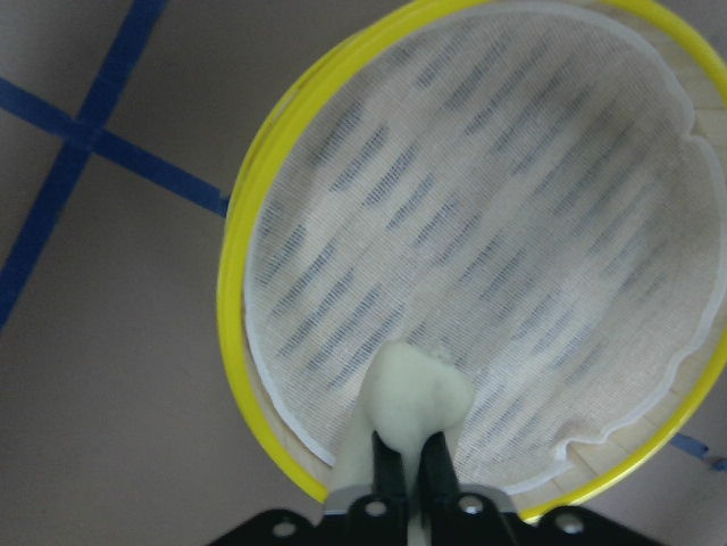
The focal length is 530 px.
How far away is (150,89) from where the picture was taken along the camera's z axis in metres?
0.204

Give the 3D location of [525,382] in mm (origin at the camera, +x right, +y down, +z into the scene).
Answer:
(79, 55, 263)

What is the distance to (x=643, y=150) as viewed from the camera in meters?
0.238

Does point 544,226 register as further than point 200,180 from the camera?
Yes

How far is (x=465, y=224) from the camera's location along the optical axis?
0.232 m

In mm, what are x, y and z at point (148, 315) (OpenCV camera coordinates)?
(-97, 19, 230)

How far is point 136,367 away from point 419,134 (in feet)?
0.528

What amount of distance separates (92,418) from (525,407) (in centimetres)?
20.6

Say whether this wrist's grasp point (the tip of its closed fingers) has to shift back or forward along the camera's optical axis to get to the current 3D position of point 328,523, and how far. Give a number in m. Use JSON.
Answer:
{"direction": "back", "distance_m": 0.045}

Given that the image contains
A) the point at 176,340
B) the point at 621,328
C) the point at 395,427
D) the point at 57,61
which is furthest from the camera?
the point at 621,328

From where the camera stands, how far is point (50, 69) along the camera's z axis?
0.636ft

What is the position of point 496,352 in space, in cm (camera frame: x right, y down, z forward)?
(6.2, 3.9, 25.5)

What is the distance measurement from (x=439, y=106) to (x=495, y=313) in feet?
0.325

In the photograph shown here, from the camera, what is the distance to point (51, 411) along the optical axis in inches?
9.17

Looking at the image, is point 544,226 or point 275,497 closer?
point 544,226

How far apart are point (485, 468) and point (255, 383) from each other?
13.2 cm

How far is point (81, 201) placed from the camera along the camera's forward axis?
210 mm

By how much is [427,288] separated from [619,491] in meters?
0.210

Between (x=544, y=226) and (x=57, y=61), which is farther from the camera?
(x=544, y=226)

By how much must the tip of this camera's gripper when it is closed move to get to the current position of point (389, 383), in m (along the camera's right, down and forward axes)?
(-0.006, -0.024, 0.000)

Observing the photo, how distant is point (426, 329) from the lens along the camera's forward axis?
0.242 m

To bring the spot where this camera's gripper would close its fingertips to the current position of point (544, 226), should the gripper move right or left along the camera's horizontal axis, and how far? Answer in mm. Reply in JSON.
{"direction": "right", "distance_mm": 69}

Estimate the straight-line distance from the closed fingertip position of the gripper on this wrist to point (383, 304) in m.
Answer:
0.086

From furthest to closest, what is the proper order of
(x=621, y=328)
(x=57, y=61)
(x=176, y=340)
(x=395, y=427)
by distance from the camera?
(x=621, y=328), (x=176, y=340), (x=57, y=61), (x=395, y=427)

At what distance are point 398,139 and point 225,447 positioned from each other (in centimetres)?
16.9

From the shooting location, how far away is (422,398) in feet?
0.523

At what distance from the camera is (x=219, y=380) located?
0.247m
